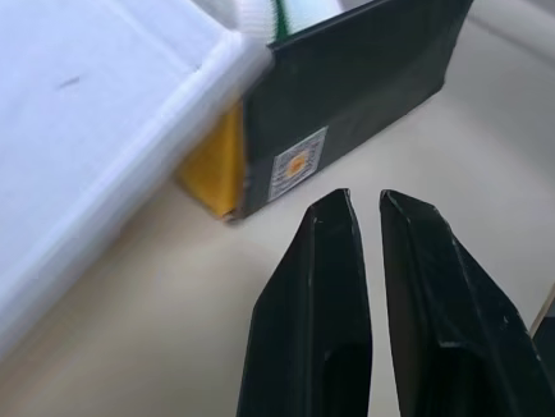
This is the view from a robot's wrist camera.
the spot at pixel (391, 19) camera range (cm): 16
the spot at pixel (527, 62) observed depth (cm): 27
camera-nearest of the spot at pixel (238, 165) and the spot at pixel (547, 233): spot at pixel (238, 165)
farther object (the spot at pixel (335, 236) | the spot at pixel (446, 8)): spot at pixel (446, 8)
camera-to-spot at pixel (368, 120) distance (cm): 21
